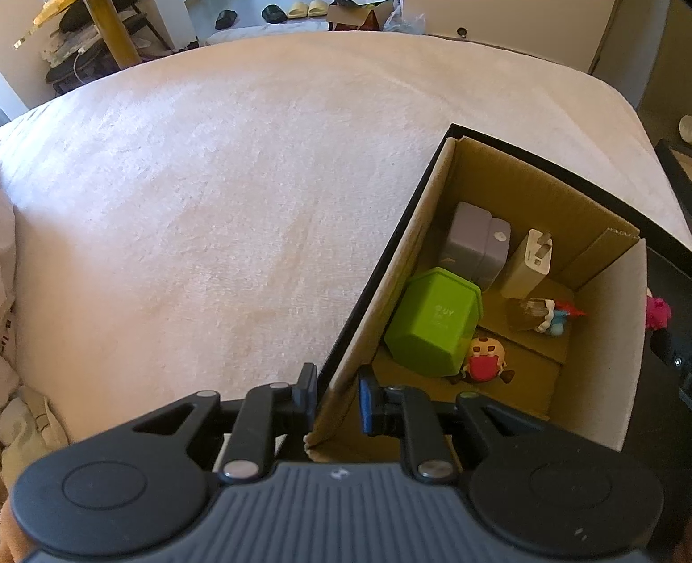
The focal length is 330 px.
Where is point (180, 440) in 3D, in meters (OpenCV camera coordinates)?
(-0.038, 0.036, 0.063)

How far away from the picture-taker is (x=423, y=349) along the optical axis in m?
0.170

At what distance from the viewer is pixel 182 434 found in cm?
6.6

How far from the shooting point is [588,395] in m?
0.149

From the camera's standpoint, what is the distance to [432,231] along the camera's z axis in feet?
0.756

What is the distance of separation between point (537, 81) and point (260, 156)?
383 mm

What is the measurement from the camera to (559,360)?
0.631 ft

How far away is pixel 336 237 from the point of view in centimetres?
25.4

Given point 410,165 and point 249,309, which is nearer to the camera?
point 249,309

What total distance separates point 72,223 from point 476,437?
0.439m

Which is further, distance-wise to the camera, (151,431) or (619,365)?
(619,365)

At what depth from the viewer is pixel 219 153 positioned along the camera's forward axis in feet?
1.011

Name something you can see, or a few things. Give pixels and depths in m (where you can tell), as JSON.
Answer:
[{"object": "cardboard box", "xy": [611, 351], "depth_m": 0.143}, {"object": "green container", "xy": [435, 325], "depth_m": 0.169}, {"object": "bed", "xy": [210, 195], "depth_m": 0.282}, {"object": "clear-and-coloured small toy", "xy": [547, 313]}, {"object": "white charger", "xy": [529, 262], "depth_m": 0.183}]

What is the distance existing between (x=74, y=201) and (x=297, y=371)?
368 millimetres

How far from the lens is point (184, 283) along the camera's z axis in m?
0.244

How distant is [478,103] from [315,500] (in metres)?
0.399

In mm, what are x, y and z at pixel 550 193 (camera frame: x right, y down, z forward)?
(123, -53, 167)
